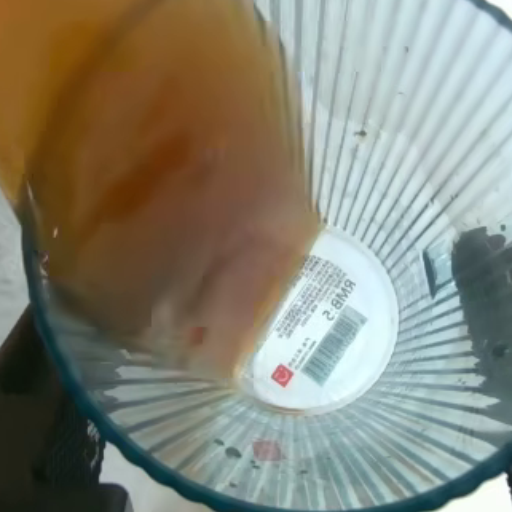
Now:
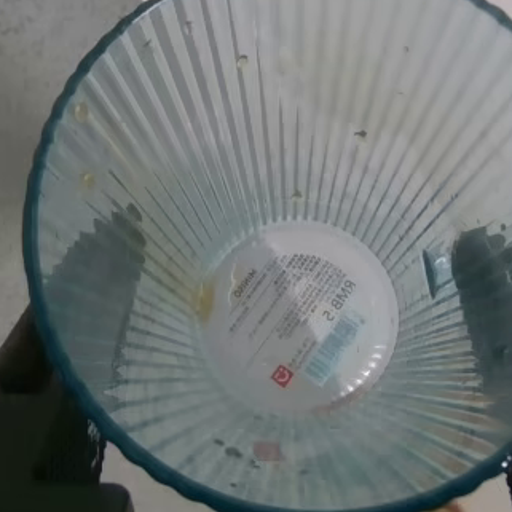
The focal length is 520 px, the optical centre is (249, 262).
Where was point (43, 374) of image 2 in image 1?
on the gripper
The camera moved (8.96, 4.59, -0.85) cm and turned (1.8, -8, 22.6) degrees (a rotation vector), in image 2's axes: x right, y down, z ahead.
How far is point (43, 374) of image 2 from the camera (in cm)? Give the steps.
Same point in image 1: it moves with the camera, so can't triangulate
Estimated depth ≈ 8.4 cm
